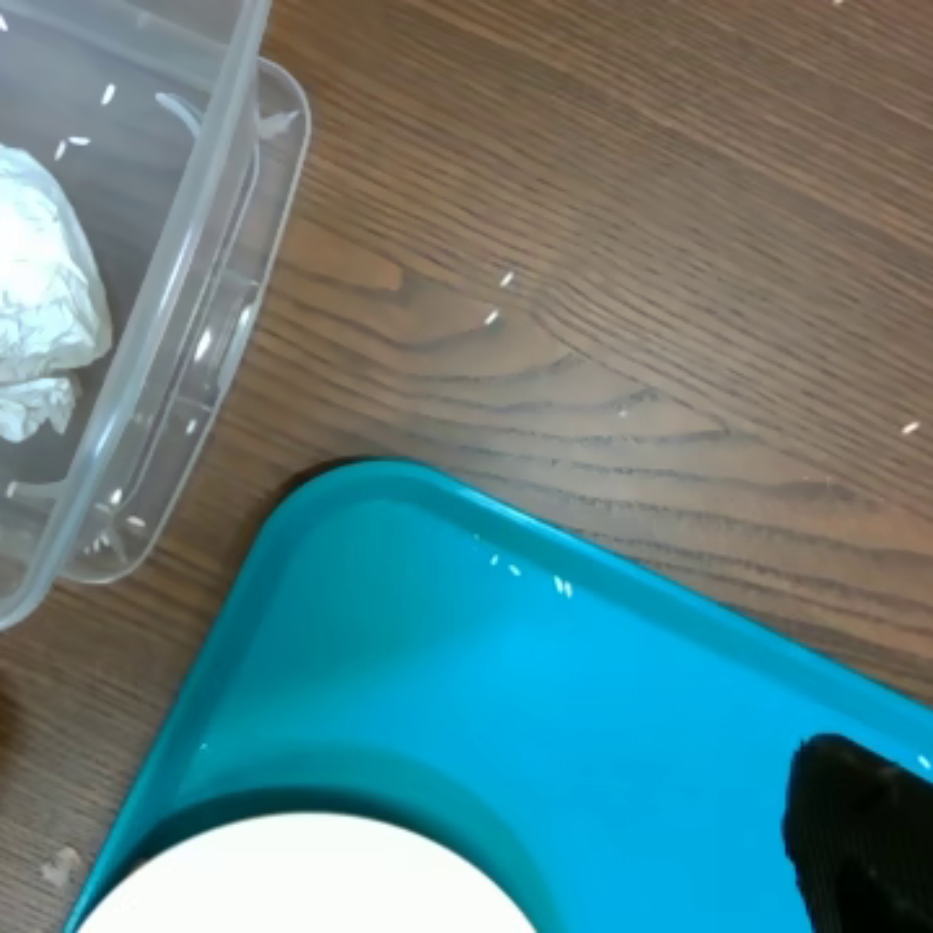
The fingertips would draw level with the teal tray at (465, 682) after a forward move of 17.0 cm.
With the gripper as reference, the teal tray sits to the right.
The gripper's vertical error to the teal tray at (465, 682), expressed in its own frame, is 13.2 cm down.
